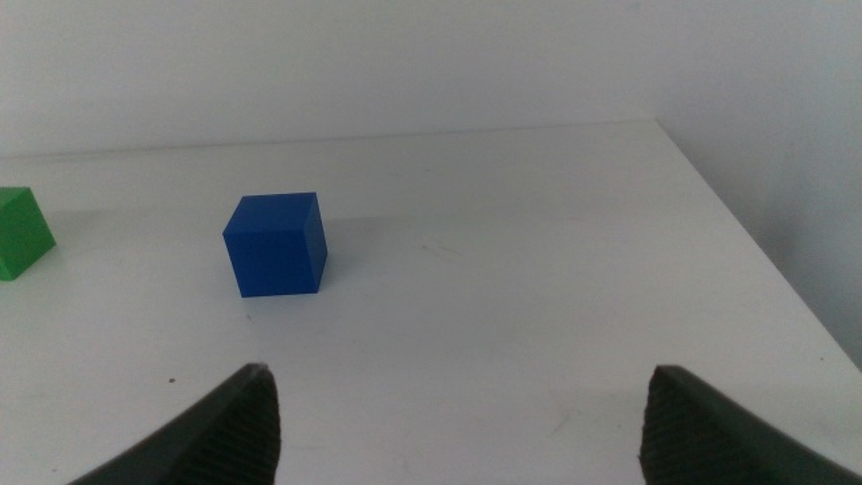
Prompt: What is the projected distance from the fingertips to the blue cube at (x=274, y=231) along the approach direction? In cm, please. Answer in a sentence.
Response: The approach-axis offset between the TCP and the blue cube at (x=274, y=231) is 26 centimetres.

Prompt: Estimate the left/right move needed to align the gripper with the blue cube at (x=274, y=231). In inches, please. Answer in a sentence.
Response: Measured left/right from the fingertips, the blue cube at (x=274, y=231) sits 4 inches to the left.

